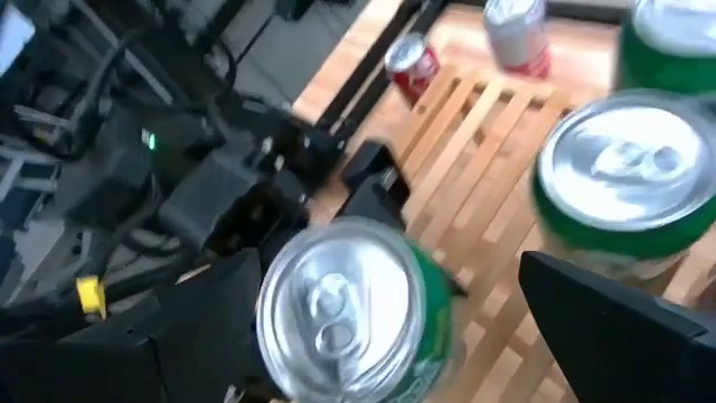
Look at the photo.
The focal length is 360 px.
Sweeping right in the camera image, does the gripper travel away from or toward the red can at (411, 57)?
toward
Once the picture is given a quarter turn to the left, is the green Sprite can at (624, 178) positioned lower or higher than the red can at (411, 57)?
higher
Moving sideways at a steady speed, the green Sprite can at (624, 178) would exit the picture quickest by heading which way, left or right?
right
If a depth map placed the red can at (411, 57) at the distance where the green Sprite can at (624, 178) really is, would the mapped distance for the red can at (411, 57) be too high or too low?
too low
